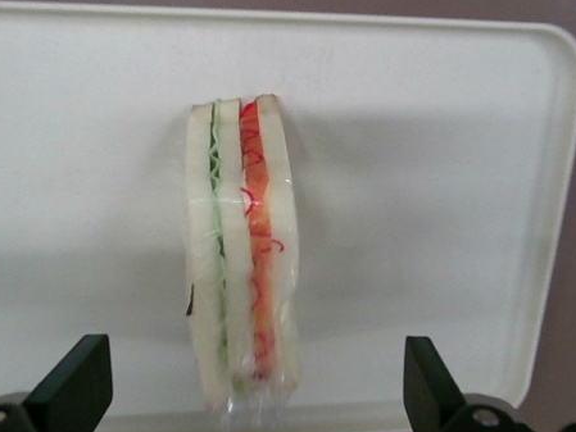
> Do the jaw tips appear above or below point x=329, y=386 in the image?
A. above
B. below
A
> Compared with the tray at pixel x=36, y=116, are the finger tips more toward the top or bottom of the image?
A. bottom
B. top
A
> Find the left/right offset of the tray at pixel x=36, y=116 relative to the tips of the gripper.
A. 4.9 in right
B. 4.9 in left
B
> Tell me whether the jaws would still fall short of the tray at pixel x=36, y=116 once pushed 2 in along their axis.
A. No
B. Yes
B
